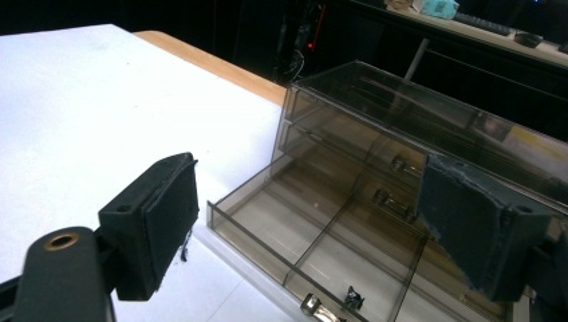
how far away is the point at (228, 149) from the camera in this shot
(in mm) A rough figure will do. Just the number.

323

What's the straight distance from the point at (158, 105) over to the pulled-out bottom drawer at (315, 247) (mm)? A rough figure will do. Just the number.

263

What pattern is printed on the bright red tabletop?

The tabletop is white, not red, and looks plain.

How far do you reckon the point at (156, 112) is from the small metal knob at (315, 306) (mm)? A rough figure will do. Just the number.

285

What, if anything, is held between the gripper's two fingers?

The gripper isn't holding anything between its fingers.

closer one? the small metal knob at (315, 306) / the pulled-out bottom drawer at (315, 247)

small metal knob

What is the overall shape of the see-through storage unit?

It is a rectangular box shape.

